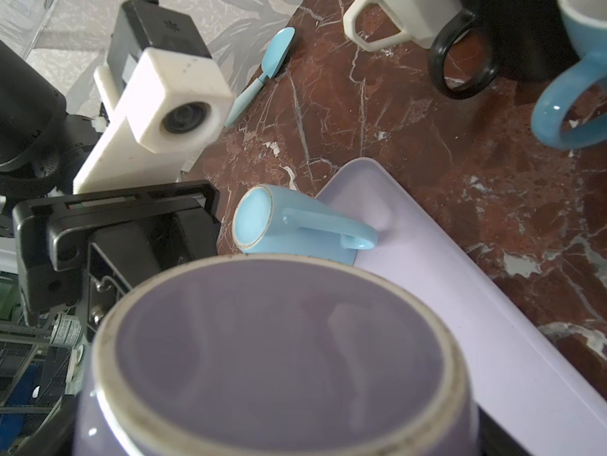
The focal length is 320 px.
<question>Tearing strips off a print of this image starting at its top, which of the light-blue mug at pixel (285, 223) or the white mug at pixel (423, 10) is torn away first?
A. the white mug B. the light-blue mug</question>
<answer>A. the white mug</answer>
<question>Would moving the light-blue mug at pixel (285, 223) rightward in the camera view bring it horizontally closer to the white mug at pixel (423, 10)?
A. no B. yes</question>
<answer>B. yes</answer>
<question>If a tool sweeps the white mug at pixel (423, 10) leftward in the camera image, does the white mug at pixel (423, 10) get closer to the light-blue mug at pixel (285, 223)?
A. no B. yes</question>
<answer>B. yes</answer>
